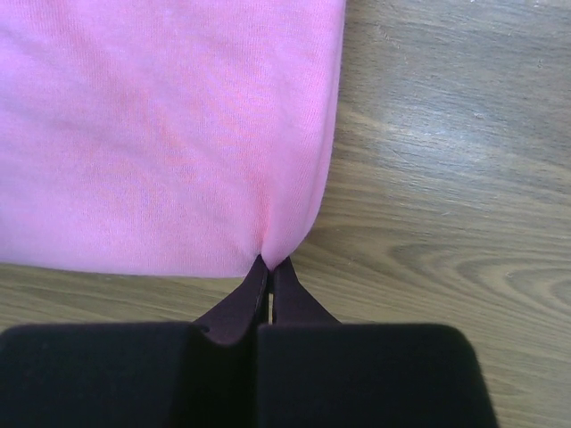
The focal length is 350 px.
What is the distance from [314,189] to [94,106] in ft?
0.255

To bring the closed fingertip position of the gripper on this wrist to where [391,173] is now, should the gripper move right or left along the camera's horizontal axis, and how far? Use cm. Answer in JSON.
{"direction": "right", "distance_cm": 4.2}

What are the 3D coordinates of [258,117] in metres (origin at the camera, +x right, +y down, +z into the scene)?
(-0.009, -0.032, 0.114)

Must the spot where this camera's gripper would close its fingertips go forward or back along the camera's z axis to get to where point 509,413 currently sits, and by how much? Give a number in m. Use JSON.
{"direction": "forward", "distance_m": 0.055}

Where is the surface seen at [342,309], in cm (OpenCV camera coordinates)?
(2.6, 4.4, 16.8)

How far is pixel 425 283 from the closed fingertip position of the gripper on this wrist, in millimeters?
67

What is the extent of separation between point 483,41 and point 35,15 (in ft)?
0.420

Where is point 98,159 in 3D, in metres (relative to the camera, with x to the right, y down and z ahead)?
(-0.067, -0.021, 0.125)

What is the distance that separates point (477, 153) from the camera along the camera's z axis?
4.68 inches

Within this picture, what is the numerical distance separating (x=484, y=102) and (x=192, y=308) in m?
0.154

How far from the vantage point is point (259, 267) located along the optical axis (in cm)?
12.6

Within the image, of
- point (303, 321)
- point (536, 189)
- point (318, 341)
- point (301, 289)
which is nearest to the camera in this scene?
point (318, 341)

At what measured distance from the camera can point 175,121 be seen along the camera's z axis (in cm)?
11.6

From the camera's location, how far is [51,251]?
15.1 centimetres

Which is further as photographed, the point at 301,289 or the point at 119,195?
the point at 119,195

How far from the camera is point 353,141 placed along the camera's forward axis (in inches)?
4.76

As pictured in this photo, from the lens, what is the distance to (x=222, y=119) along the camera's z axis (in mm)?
115

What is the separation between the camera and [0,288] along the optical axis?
0.186 m

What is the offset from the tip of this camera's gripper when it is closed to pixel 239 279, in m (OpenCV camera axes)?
(-0.017, 0.010, 0.014)

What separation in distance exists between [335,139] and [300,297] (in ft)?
0.183

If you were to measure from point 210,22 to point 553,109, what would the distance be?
107 mm

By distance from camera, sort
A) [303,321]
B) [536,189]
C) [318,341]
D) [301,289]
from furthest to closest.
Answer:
[536,189]
[301,289]
[303,321]
[318,341]

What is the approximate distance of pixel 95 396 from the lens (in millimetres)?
30

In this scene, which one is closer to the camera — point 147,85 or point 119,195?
point 147,85

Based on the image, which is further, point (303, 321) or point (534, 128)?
point (534, 128)

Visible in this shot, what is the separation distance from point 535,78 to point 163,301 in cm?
17.7

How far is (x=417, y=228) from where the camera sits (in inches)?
5.44
